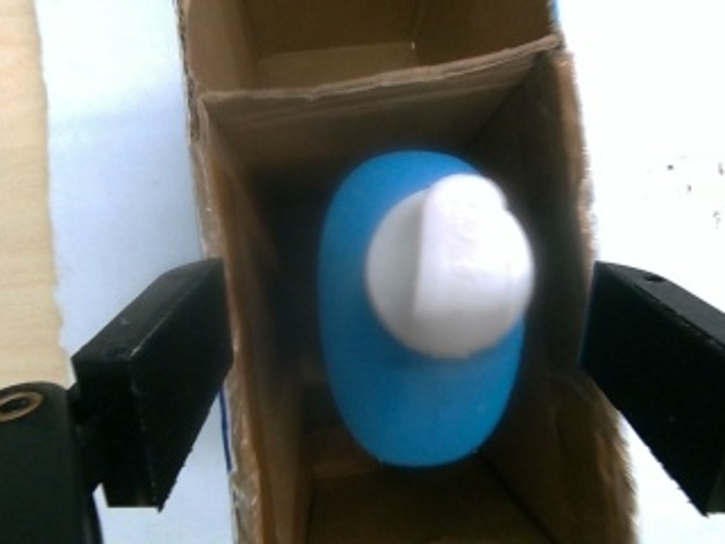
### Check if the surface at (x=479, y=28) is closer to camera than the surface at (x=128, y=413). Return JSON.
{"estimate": false}

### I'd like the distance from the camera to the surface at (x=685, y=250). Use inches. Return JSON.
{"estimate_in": 11.6}

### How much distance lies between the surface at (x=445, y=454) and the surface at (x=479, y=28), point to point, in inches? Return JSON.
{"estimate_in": 6.2}

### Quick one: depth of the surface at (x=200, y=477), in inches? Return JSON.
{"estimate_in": 11.1}

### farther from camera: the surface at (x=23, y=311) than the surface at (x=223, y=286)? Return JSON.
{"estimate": true}

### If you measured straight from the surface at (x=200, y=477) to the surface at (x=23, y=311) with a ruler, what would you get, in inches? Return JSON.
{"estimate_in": 5.8}

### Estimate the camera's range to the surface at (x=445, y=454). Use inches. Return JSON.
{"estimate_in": 4.8}

